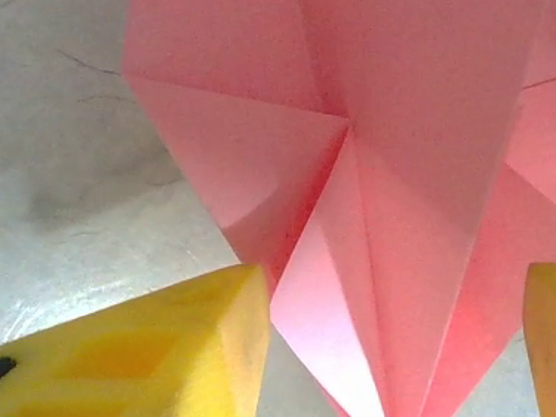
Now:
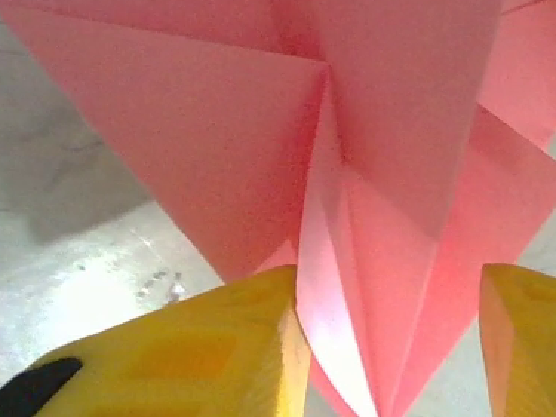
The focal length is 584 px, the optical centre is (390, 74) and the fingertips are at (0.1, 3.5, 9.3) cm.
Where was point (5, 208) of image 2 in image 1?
[94, 232]
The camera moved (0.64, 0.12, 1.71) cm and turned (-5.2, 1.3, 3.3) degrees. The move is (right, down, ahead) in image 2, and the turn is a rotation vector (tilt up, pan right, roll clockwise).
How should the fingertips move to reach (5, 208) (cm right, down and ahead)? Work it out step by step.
In image 1: (94, 232)
Lens distortion: small
Corrected for the turn = (94, 232) rotated by (5.2, -1.3, -3.3) degrees = (92, 195)
Parallax in x = 92 - 5 = 87 px
Pixels from centre = 92 - 390 = -298 px
Depth = (focal length * move right - pixels from centre * move ahead) / parallax = (584 * 0.64 - (-298) * 1.71) / 87 = (373.76 - (-509.58)) / 87 = 883.34 / 87 = 10.2 cm
Right of the camera = (x - centre x) * depth / focal length = (5 - 390) * 10.2 / 584 = -6.7 cm
Down from the camera = (y - centre y) * depth / focal length = (208 - 74) * 10.2 / 584 = 2.3 cm
From the fingertips = (right, down, depth) - fingertips = (-6.7, 2.3, 10.2) - (0.1, 3.5, 9.3) = (-6.8, -1.2, 0.9) cm
Between the fingers? no
